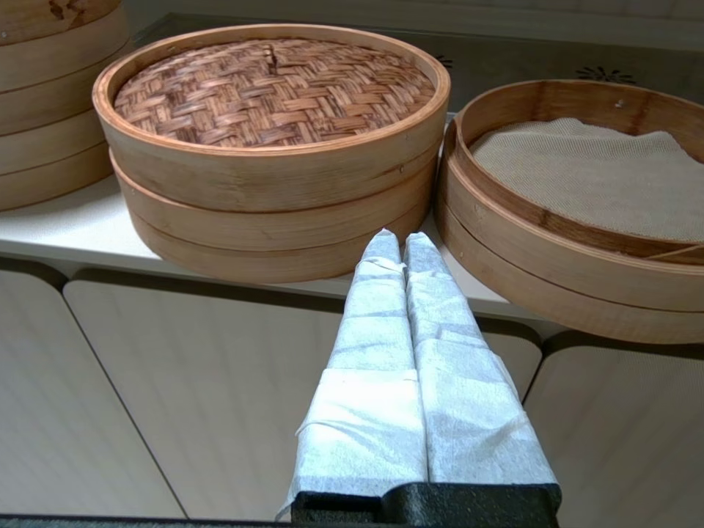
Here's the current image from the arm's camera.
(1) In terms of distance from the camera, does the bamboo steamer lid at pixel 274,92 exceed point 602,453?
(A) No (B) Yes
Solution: A
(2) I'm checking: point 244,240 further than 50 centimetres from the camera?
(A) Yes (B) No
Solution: B
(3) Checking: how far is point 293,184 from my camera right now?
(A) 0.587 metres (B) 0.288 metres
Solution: B
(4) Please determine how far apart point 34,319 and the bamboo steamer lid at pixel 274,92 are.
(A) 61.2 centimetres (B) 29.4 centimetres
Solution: B
